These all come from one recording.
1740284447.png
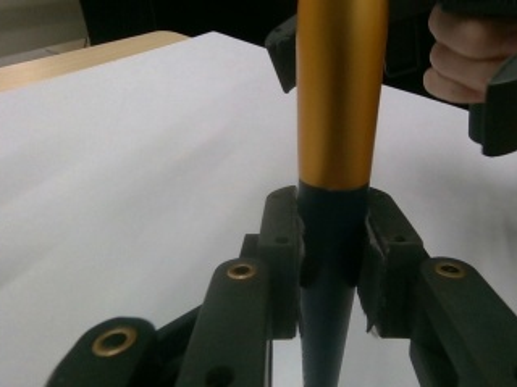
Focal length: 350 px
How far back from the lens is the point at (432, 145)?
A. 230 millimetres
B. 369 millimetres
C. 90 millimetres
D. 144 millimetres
B.

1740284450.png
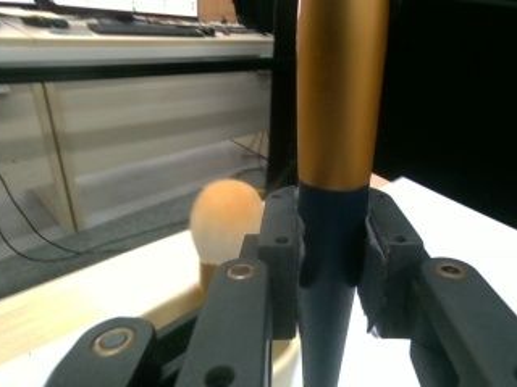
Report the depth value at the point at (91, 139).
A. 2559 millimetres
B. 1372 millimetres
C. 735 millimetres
B.

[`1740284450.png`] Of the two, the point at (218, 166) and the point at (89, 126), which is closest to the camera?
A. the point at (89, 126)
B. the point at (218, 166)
A.

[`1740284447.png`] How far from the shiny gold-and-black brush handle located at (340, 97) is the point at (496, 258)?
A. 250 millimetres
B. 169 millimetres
A.

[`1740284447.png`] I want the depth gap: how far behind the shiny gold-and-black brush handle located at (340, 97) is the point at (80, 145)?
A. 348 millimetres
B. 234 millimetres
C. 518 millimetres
B.

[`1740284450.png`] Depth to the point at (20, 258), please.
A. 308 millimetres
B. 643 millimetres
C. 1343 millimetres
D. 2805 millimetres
C.

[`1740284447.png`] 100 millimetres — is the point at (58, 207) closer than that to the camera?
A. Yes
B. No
B.

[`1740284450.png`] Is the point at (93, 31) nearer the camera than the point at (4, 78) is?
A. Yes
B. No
B.

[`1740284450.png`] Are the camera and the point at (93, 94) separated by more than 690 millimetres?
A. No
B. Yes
B.

